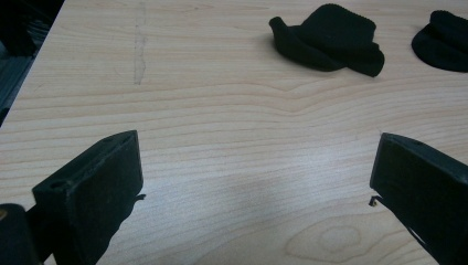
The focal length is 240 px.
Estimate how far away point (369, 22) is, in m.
0.27
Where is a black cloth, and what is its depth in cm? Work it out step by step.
Location: (329, 43)
Endpoints: (273, 32), (372, 42)
Span in pixels = sqrt((372 - 273)^2 + (42 - 32)^2) = 100 px
True span ≈ 9.9 cm
Depth = focal length * true span / span in pixels = 240 * 9.9 / 100 = 23.8 cm
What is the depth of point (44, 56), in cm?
19.9
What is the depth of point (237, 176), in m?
0.15
